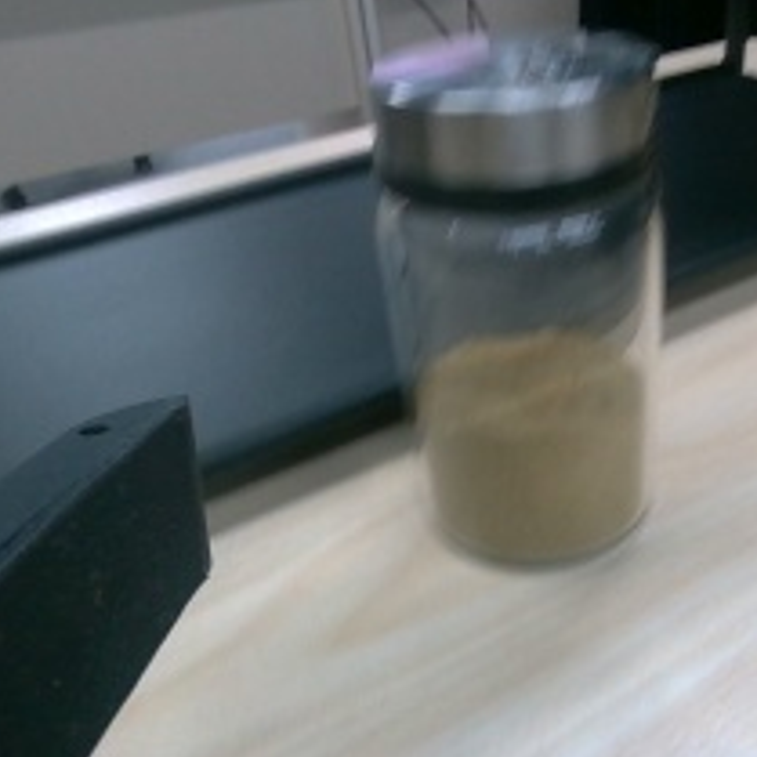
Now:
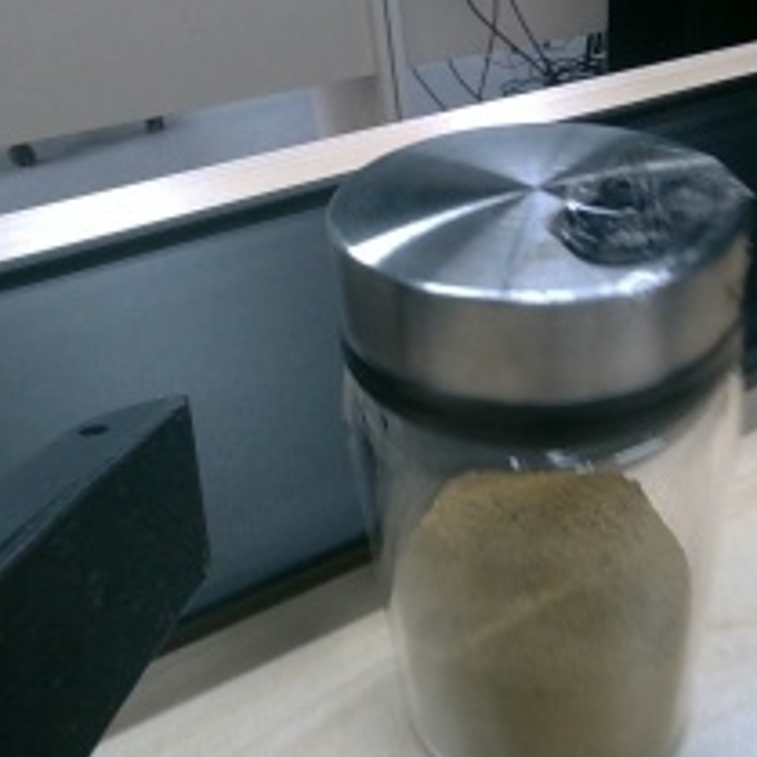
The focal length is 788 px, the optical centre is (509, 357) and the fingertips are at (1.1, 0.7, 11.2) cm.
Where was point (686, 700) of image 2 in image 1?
[644, 486]
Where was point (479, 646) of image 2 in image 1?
[484, 425]
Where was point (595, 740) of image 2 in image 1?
[574, 498]
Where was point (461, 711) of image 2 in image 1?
[472, 476]
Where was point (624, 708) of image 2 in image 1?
[595, 474]
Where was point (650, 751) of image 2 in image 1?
[617, 511]
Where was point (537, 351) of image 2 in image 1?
[512, 149]
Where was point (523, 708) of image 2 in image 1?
[519, 471]
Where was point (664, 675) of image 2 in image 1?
[626, 451]
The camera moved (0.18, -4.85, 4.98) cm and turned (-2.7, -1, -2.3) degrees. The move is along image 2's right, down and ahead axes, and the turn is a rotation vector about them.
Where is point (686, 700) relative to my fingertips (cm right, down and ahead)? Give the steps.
Match in image 1: (644, 486)
Lens distortion: small
Corrected for the turn = (644, 486) rotated by (2.7, 1, 2.3) degrees = (653, 454)
Disparity in y = 454 - 700 = -246 px
Pixels from centre = 454 - 357 = 97 px
Depth = (focal length × move down - pixels from centre × move ahead) / disparity = (788 × (-4.85) - 97 × 4.98) / (-246) = (-3821.8 - 483.06) / (-246) = -4304.86 / (-246) = 17.5 cm
Right of the camera = (x - centre x) × depth / focal length = (686 - 509) × 17.5 / 788 = 3.9 cm
Down from the camera = (y - centre y) × depth / focal length = (700 - 357) × 17.5 / 788 = 7.6 cm
From the fingertips = (right, down, depth) - fingertips = (3.9, 7.6, 17.5) - (1.1, 0.7, 11.2) = (2.8, 6.9, 6.3) cm
Between the fingers? no
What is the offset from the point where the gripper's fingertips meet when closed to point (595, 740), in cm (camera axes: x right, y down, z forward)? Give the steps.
Match in image 1: (574, 498)
Lens distortion: small
Corrected for the turn = (574, 498) rotated by (2.7, 1, 2.3) degrees = (582, 463)
Disparity in y = 463 - 740 = -277 px
Pixels from centre = 463 - 357 = 106 px
Depth = (focal length × move down - pixels from centre × move ahead) / disparity = (788 × (-4.85) - 106 × 4.98) / (-277) = (-3821.8 - 527.88) / (-277) = -4349.68 / (-277) = 15.7 cm
Right of the camera = (x - centre x) × depth / focal length = (595 - 509) × 15.7 / 788 = 1.7 cm
Down from the camera = (y - centre y) × depth / focal length = (740 - 357) × 15.7 / 788 = 7.6 cm
From the fingertips = (right, down, depth) - fingertips = (1.7, 7.6, 15.7) - (1.1, 0.7, 11.2) = (0.6, 6.9, 4.5) cm
Between the fingers? no
